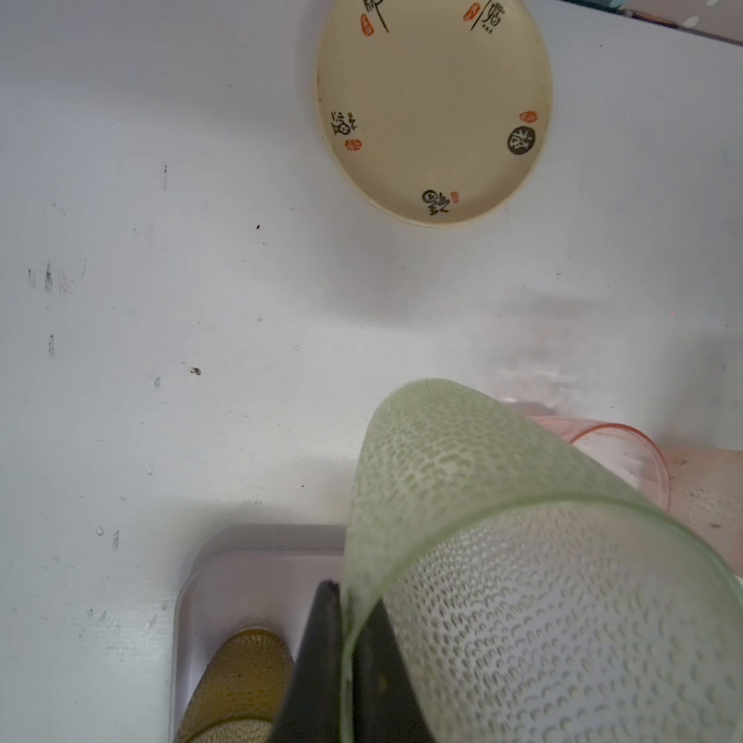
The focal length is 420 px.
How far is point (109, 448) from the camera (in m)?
0.256
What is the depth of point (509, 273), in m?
0.286
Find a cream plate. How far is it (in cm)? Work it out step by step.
Location: (435, 81)
Opposite edges: (319, 112), (550, 112)
Size in the image = 550 − 319 = 231 px
Real size ≈ 14.8 cm
Distance = focal length × real size / size in the image = 420 × 14.8 / 231 = 26.9 cm
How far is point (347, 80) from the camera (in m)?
0.258
